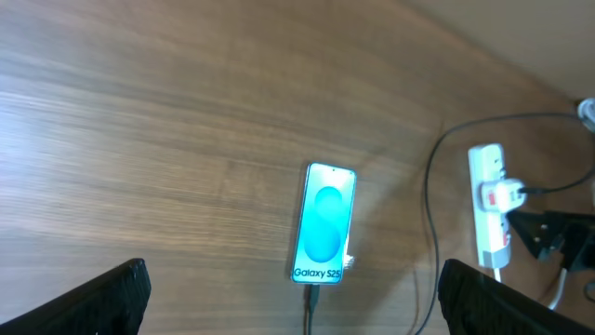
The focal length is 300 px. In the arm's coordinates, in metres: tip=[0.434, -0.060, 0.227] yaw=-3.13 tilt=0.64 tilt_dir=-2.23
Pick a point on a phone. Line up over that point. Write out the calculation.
Phone: pixel (329, 189)
Going straight down, the gripper lands at: (200, 206)
Error right in the picture ≈ 0.151 m
Error up in the picture ≈ 0.016 m
Picture right, in the arm's axes = (cos(yaw), sin(yaw)) = (cos(-3.13), sin(-3.13)) = (-1.000, -0.012)
Picture up, in the arm's axes = (-sin(yaw), cos(yaw)) = (0.012, -1.000)
Move = error right × picture right + error up × picture up = 0.151 × (-1.000, -0.012) + 0.016 × (0.012, -1.000) = (-0.151, -0.018) m
Goal = tip + move = (0.434, -0.060) + (-0.151, -0.018) = (0.283, -0.078) m
Length of the move = √((-0.151)² + (-0.018)²) = 0.152 m
Lined up to begin with (within 0.02 m)? 0.152 ≥ 0.02, so no
